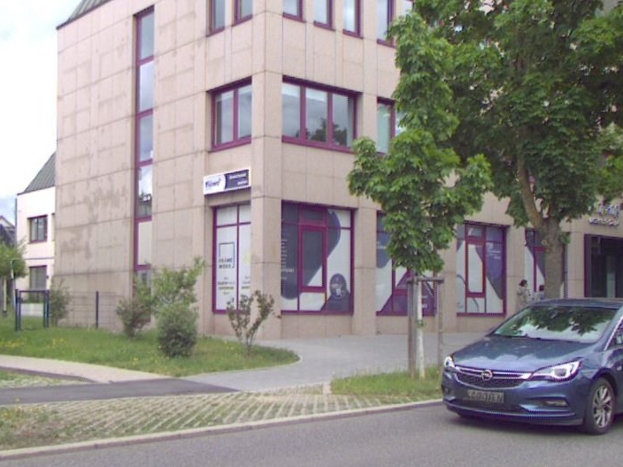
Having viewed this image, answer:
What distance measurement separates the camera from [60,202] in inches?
1255

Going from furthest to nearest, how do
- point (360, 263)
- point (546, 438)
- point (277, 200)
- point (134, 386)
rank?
point (360, 263)
point (277, 200)
point (134, 386)
point (546, 438)

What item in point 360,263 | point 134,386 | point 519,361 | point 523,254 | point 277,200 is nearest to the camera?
point 519,361

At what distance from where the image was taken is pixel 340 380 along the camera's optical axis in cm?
1444

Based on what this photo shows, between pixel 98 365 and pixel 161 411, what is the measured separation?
7378mm

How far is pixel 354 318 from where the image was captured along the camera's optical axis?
25.9 m

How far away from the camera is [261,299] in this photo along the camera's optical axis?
19.3m

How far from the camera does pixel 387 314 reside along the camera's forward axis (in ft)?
88.3

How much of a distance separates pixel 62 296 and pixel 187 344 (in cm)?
1112

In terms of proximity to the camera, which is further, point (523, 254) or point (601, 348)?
point (523, 254)

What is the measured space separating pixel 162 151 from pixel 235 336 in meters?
7.72

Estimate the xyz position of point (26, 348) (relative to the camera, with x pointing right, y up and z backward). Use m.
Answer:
(-7.11, -2.77, -21.06)

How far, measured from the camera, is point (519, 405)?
33.0 ft

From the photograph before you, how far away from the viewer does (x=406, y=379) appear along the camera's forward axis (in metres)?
14.1

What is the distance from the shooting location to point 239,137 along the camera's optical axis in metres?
24.7

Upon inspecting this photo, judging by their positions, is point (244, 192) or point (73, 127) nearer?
point (244, 192)

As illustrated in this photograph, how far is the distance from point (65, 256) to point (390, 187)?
63.9 ft

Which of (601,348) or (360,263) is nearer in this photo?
(601,348)

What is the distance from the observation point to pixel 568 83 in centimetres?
2170

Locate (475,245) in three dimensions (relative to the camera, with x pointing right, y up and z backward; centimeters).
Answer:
(532, -41, -3015)

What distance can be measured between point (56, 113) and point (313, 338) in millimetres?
15037

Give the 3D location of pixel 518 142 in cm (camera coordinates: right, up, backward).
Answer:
(425, 181, -1947)

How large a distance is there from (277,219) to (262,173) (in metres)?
1.25
